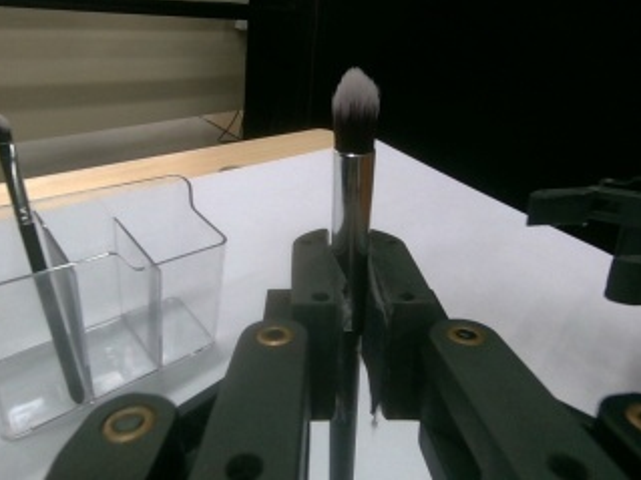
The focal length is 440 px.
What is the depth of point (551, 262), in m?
0.47
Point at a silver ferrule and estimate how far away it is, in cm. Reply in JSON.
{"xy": [352, 163], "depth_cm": 8.5}
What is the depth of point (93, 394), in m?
0.24
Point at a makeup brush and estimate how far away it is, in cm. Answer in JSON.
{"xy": [354, 97], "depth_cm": 8.1}
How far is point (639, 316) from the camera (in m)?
0.42
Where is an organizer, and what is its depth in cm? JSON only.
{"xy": [123, 294], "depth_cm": 21.6}
